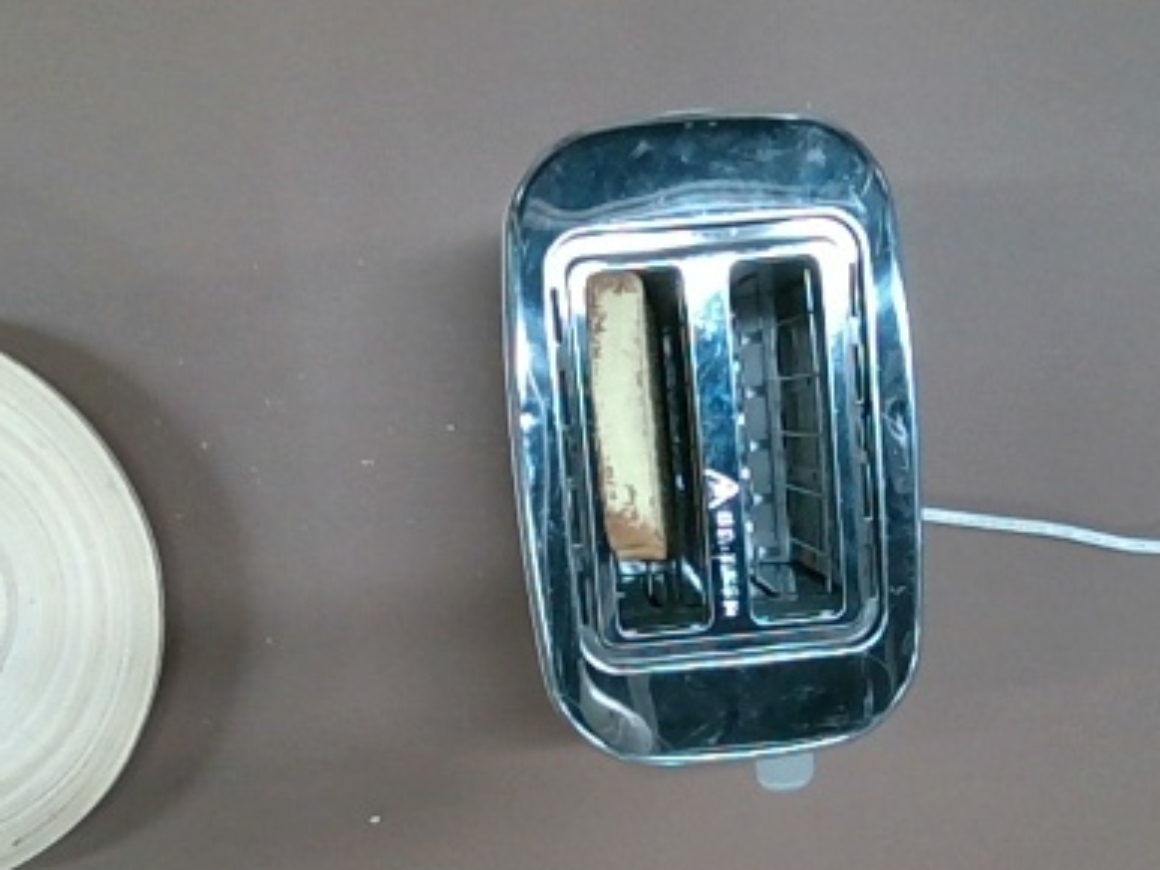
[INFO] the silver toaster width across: 154 millimetres.
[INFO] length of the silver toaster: 242 millimetres.
